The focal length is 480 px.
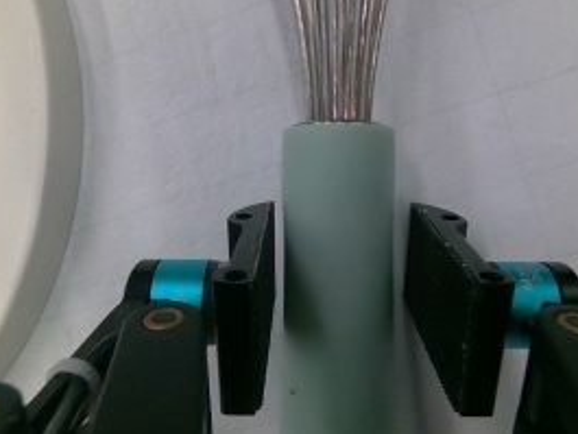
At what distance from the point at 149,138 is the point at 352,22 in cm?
5.9

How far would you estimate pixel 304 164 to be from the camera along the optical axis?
79 millimetres

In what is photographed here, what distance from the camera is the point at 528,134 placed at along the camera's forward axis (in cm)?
10.5

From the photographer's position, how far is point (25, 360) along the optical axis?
12.4 centimetres

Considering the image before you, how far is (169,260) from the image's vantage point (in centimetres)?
7.6

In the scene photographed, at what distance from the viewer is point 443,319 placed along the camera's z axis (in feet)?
0.25

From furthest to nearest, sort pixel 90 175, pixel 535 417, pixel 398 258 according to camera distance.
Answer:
pixel 90 175, pixel 398 258, pixel 535 417

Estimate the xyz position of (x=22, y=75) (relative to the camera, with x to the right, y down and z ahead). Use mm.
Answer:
(-63, -34, 113)

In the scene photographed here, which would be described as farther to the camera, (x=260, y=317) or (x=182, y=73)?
(x=182, y=73)

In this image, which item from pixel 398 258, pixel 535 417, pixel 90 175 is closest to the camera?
pixel 535 417

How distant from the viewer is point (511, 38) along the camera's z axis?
106 mm

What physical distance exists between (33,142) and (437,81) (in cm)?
9.5

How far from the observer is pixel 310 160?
0.08 m

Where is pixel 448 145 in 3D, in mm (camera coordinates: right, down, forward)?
(36, -16, 108)

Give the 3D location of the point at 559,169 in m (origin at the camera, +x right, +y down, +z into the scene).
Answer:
(0.060, -0.011, 0.104)

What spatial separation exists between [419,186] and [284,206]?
3.9cm

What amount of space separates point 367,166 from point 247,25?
0.191 ft

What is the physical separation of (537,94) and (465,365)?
0.07 metres

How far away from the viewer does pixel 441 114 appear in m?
0.11

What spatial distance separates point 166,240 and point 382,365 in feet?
0.20

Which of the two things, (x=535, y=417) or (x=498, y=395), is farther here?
(x=498, y=395)

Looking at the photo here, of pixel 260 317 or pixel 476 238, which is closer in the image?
pixel 260 317

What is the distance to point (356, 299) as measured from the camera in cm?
7.8
